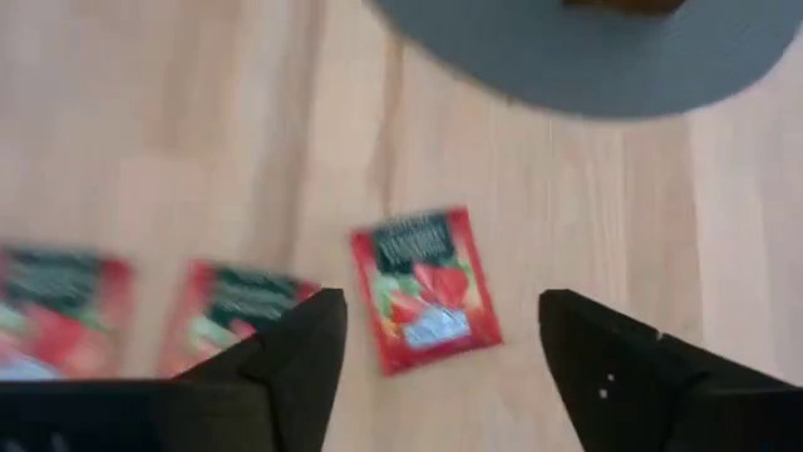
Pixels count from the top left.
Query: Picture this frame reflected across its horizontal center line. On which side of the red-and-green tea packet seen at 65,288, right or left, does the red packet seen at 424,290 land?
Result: right
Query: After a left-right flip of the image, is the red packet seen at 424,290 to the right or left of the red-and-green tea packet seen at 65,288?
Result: left
